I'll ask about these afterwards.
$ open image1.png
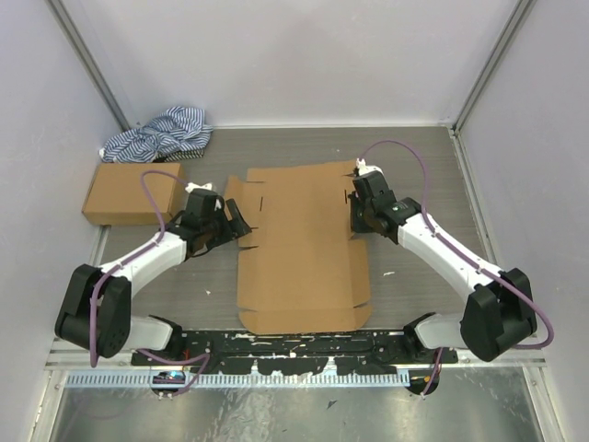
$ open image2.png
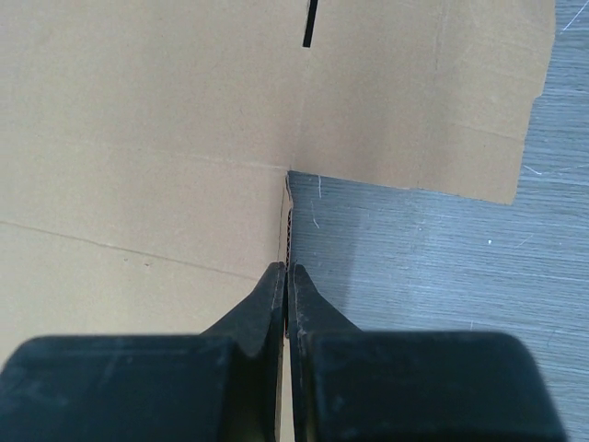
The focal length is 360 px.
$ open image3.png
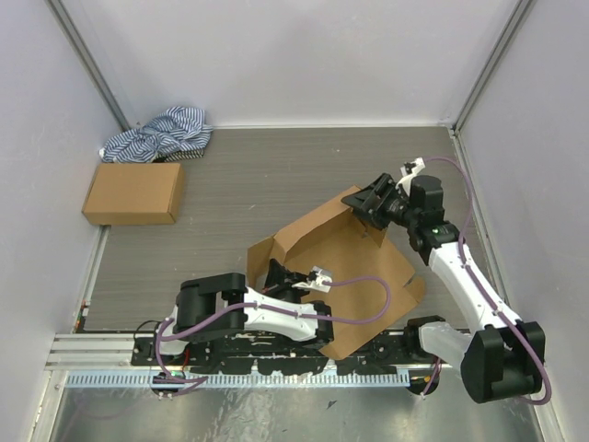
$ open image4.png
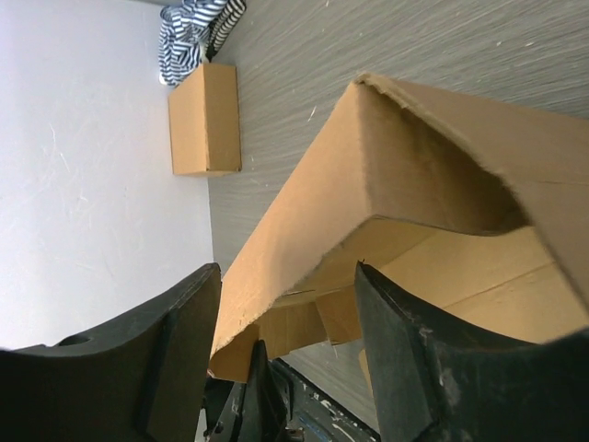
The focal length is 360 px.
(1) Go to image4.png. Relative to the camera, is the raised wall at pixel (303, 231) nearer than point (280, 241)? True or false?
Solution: true
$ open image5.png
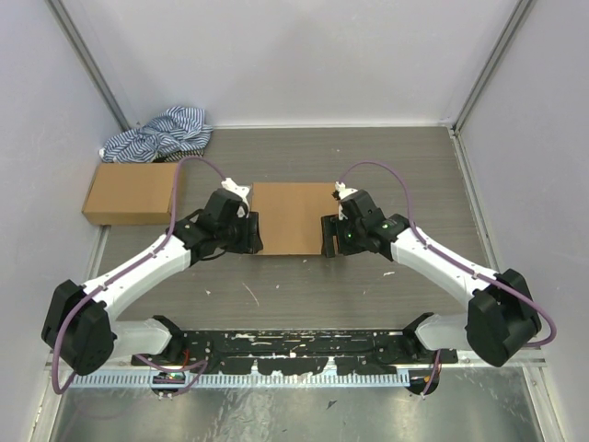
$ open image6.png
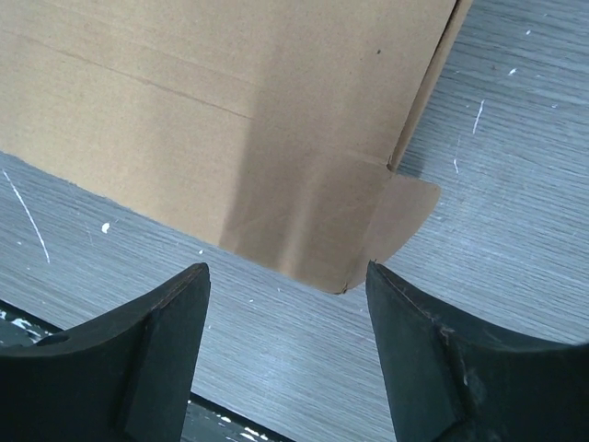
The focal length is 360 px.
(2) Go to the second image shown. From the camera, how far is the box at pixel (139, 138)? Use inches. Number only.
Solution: 9.9
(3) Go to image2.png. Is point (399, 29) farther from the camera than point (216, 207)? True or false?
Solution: false
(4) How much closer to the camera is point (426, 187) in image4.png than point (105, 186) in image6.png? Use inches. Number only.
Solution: 2.3
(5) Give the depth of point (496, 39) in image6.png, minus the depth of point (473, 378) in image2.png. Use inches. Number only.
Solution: 5.6
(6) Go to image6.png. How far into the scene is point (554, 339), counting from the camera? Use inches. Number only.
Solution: 8.2
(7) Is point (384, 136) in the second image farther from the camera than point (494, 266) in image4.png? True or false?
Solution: false
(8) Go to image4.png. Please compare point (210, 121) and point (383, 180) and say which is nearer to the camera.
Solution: point (383, 180)
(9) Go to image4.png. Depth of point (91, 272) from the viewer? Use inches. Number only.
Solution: 30.6
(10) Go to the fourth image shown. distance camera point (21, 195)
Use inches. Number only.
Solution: 27.6
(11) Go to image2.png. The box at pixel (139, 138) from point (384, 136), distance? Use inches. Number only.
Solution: 6.6
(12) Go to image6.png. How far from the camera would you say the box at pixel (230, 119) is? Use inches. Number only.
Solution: 5.7
